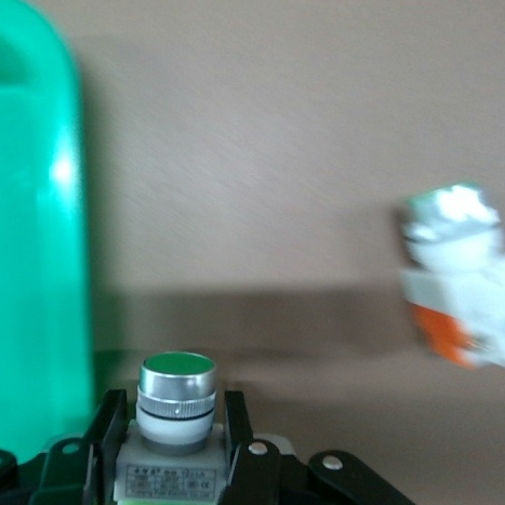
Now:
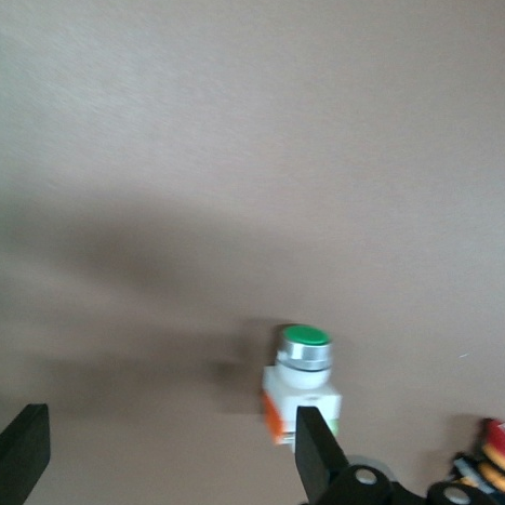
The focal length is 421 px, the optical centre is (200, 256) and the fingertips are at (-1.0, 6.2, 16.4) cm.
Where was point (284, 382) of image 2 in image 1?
[438, 268]
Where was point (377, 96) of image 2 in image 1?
out of view
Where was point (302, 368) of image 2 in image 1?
[454, 232]
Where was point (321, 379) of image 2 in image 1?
[494, 240]
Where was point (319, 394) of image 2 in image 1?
[500, 262]
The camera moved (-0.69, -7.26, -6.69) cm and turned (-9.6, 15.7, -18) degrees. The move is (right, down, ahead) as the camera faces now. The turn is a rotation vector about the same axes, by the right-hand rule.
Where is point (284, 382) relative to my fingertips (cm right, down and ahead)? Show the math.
Match in image 1: (438, 268)
Lens distortion: small
Without the rotation = (438, 268) rotated by (9.6, -15.7, 18) degrees = (301, 249)
Shift in y = 249 - 382 = -133 px
Pixels from centre = 249 - 256 = -7 px
Depth = (focal length * move down - pixels from centre * move ahead) / shift = (421 * (-7.26) - (-7) * (-6.69)) / (-133) = (-3056.46 - 46.83) / (-133) = -3103.29 / (-133) = 23.3 cm
Right of the camera = (x - centre x) * depth / focal length = (284 - 200) * 23.3 / 421 = 4.6 cm
Down from the camera = (y - centre y) * depth / focal length = (382 - 256) * 23.3 / 421 = 7.0 cm
Offset = (right, down, depth) - fingertips = (4.6, 7.0, 23.3) - (-1.0, 6.2, 16.4) = (5.6, 0.8, 6.9) cm
Would closing now pinch that exact spot? no
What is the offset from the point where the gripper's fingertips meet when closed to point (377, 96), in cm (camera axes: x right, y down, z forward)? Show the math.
Match in image 1: out of view, so can't triangulate
Depth ≈ 22.3 cm
Right of the camera ≈ 9.5 cm
Down from the camera ≈ -8.6 cm
Offset = (right, down, depth) - fingertips = (9.5, -8.6, 22.3) - (-1.0, 6.2, 16.4) = (10.5, -14.8, 5.9) cm
Would closing now pinch that exact spot? no
